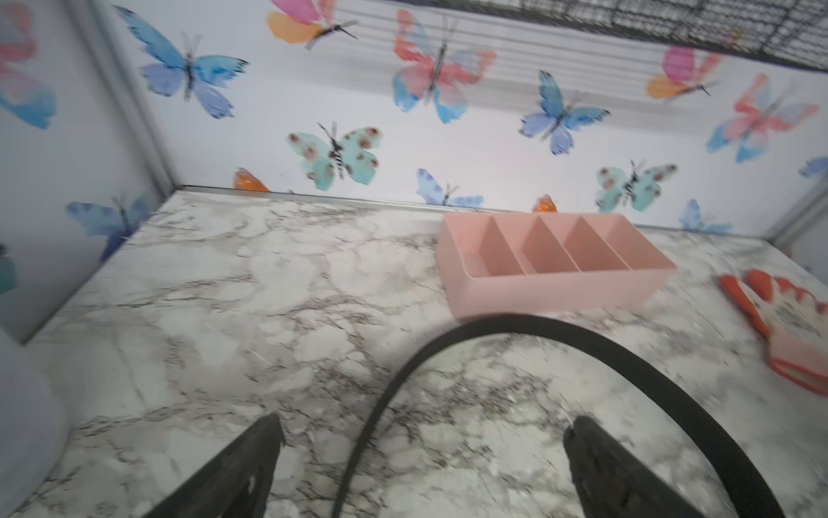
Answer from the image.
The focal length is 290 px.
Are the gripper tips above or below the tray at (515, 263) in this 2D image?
below

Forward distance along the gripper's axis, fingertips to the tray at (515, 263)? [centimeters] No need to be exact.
24 centimetres

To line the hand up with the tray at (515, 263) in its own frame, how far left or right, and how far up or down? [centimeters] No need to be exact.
right 11 centimetres; down 6 centimetres

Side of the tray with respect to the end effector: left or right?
right

